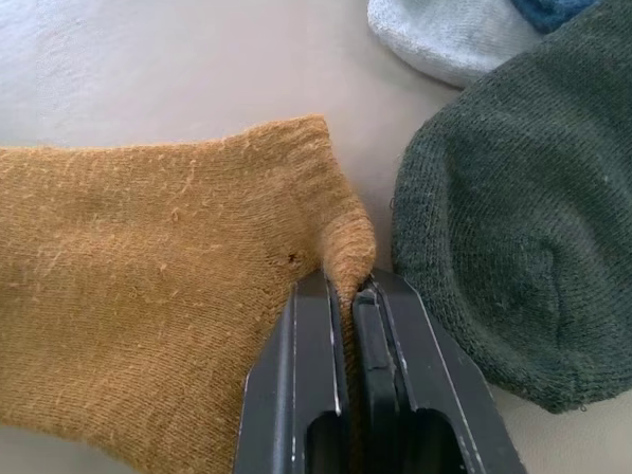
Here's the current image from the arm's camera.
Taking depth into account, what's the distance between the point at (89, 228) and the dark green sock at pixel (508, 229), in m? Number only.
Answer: 0.101
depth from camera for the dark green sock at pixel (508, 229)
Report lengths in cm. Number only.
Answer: 9.6
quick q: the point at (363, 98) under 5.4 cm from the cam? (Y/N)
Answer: N
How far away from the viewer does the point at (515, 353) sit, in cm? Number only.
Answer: 8.7
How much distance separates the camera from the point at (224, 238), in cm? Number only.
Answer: 10.2
